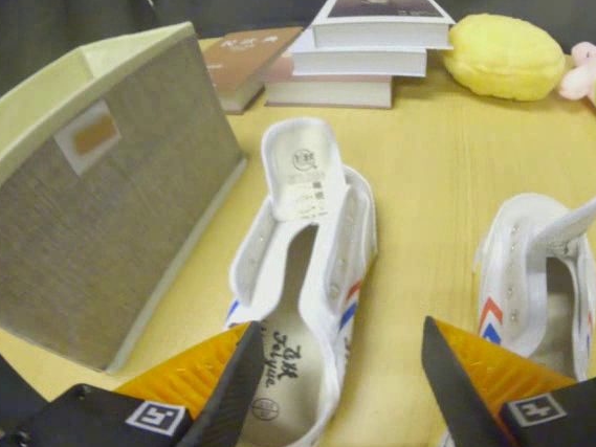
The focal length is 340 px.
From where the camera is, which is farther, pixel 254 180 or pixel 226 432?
pixel 254 180

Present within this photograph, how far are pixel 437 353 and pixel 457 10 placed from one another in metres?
0.83

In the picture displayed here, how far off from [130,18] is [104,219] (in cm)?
99.7

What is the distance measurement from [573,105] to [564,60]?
0.313ft

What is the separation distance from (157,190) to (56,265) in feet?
0.33

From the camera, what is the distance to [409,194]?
0.29 meters

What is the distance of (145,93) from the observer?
19.9 centimetres

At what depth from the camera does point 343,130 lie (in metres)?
0.36

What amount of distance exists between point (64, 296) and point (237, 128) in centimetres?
29.4

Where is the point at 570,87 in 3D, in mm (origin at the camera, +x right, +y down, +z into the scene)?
(353, -201, 310)

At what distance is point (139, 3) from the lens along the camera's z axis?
76.3 centimetres

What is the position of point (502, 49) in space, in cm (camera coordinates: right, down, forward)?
(23.4, -23.3, 30.0)

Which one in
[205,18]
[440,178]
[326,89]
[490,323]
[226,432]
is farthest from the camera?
[205,18]

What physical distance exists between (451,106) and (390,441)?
41.0 centimetres

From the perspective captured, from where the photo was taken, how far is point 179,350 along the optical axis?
22.2 centimetres

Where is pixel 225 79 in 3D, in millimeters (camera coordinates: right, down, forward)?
(-104, -220, 421)

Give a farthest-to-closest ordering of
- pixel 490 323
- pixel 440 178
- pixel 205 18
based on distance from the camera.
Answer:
1. pixel 205 18
2. pixel 440 178
3. pixel 490 323

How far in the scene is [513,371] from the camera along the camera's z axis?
0.288 feet

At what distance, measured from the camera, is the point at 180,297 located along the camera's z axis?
25.0 cm

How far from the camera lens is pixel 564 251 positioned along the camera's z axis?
0.472ft

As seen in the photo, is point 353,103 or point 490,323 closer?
point 490,323

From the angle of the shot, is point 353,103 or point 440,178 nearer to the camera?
point 440,178

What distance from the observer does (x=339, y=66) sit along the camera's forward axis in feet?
1.19
